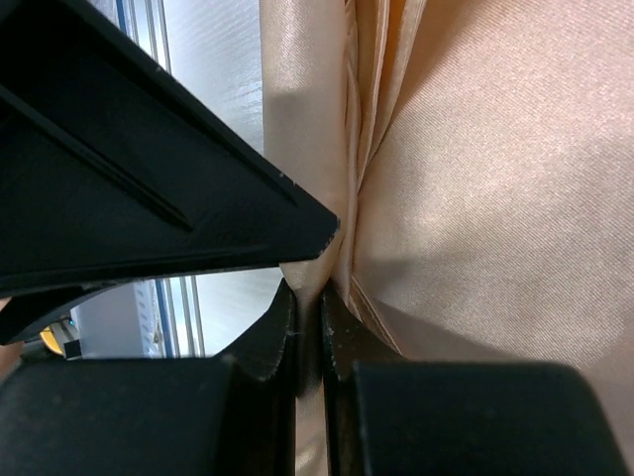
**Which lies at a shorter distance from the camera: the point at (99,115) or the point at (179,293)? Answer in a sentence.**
In the comparison between the point at (99,115) and the point at (179,293), the closer to the camera is the point at (99,115).

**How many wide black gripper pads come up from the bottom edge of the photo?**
Two wide black pads come up from the bottom edge.

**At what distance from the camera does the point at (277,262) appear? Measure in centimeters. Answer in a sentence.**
The picture puts the point at (277,262) at a depth of 9.5 cm.

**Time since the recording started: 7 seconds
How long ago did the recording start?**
7 seconds ago

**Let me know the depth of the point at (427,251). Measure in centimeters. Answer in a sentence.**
Along the camera's viewing axis, the point at (427,251) is 11.8 cm out.

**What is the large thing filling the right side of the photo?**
It is a piece of peach-beige fabric with folds in it.

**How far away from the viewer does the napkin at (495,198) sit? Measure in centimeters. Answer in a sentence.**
The napkin at (495,198) appears at a camera distance of 10.1 cm.

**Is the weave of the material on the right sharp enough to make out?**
Yes, the fine texture of the material is clearly visible there.

